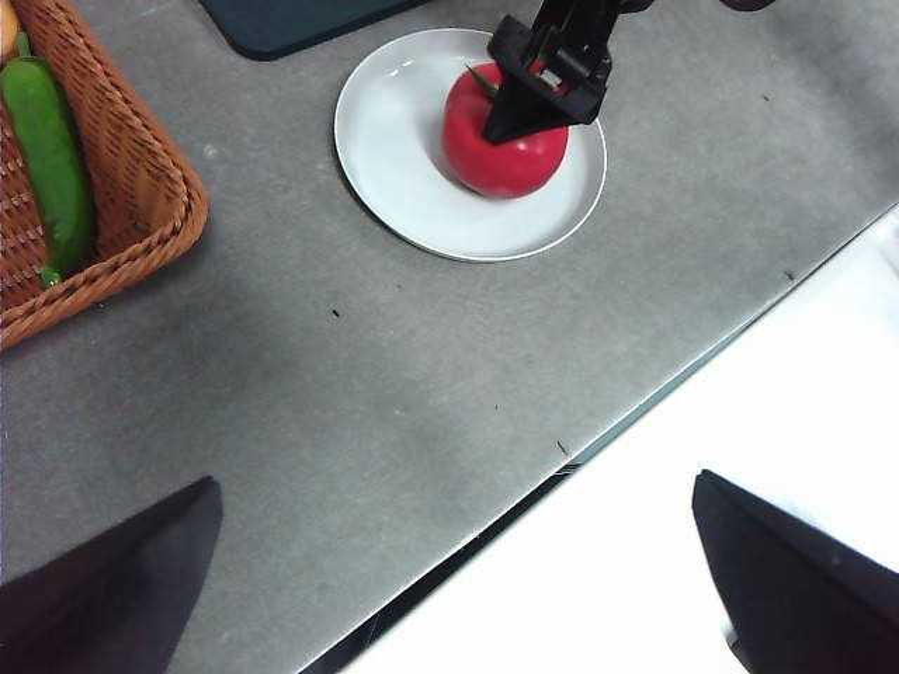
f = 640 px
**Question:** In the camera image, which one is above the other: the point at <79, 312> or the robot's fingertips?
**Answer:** the point at <79, 312>

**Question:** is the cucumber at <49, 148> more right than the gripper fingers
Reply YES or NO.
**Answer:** NO

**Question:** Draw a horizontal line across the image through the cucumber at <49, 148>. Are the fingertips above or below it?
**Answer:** below

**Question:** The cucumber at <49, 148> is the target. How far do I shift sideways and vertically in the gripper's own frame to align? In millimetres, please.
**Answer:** left: 226 mm, up: 46 mm

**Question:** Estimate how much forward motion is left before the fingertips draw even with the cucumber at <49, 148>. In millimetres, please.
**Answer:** 260 mm

